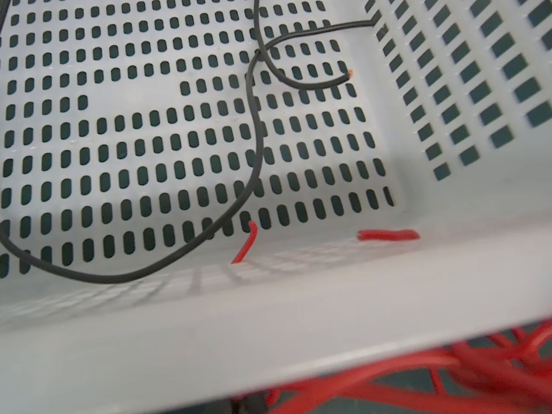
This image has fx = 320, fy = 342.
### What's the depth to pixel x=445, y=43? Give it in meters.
Approximately 0.170 m.

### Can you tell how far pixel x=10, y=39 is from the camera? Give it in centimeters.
Approximately 16.9 cm.

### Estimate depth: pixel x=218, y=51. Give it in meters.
Approximately 0.192 m.

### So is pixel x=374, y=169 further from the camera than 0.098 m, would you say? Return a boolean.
True

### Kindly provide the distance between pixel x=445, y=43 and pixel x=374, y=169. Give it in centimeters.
Approximately 6.3 cm.

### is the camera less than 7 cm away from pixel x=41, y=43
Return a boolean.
False

